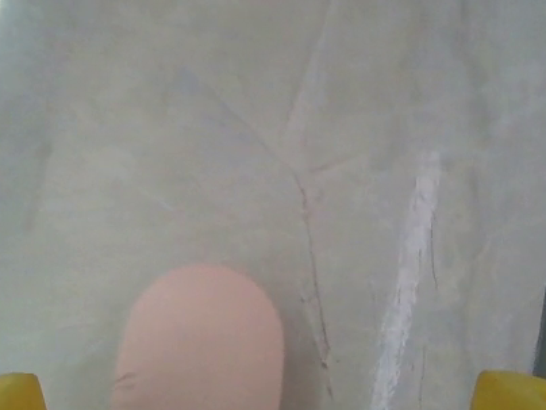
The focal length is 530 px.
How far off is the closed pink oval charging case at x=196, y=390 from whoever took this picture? 12.3 cm
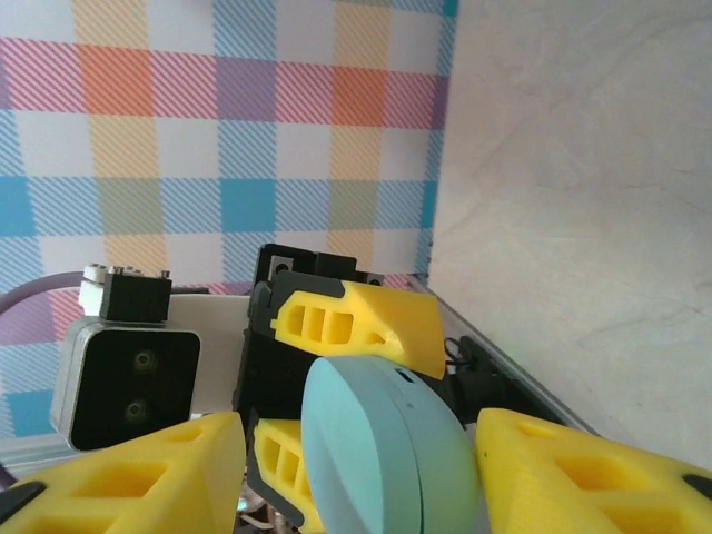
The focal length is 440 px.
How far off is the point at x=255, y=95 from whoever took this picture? 65.2 cm
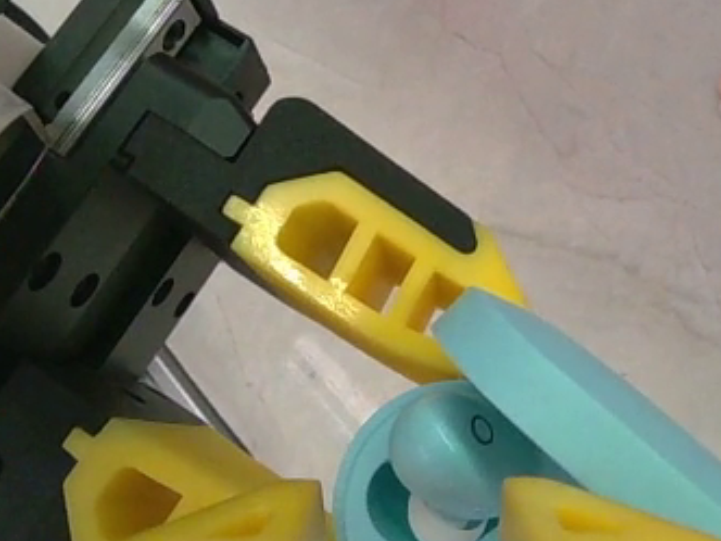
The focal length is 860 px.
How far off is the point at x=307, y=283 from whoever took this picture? 13.1 cm
